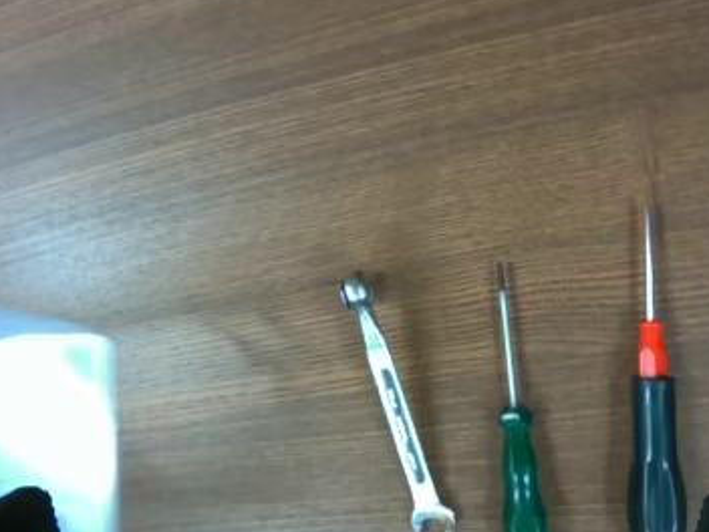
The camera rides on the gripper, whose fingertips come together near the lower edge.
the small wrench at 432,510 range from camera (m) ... 0.298
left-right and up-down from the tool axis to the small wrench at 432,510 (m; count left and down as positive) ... -0.025, 0.147
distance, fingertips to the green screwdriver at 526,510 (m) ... 0.205
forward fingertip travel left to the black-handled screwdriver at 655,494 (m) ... 0.134
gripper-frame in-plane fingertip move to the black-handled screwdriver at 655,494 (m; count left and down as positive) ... -0.114, 0.117
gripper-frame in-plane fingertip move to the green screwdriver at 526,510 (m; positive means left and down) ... -0.064, 0.133
